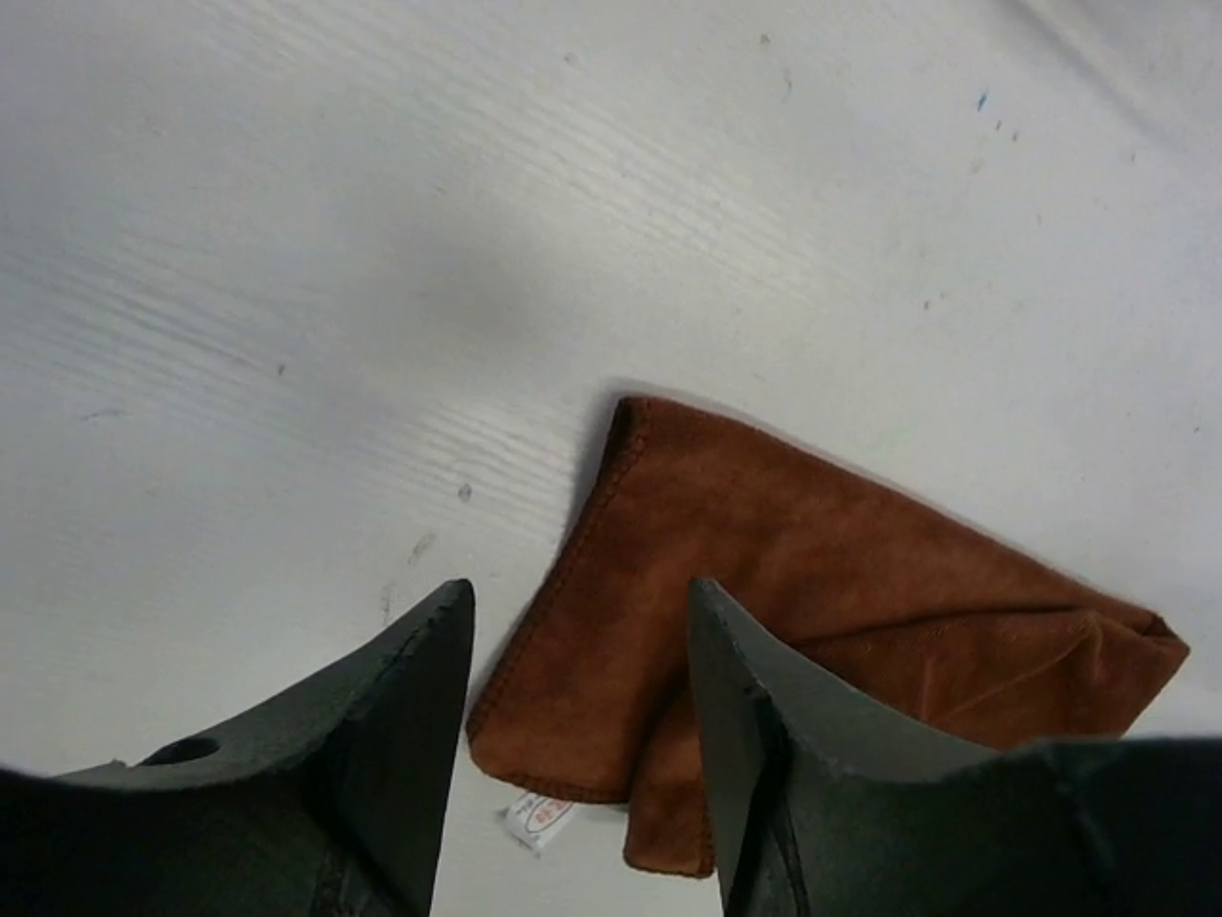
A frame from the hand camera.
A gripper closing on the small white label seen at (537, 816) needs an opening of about 2.2 cm.
